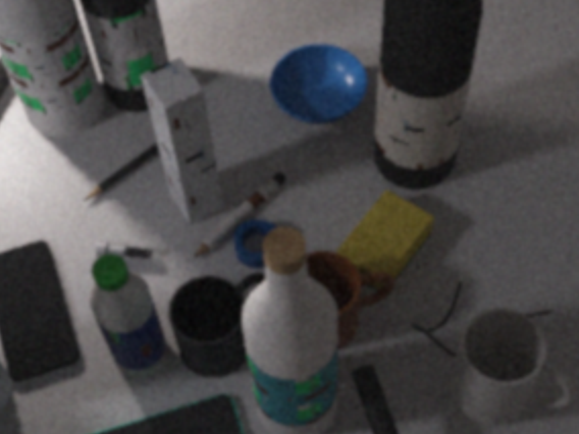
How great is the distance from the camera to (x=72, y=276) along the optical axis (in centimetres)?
107.7

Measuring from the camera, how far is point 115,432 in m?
0.979

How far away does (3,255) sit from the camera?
3.551 ft

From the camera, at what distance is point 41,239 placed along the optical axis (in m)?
1.101
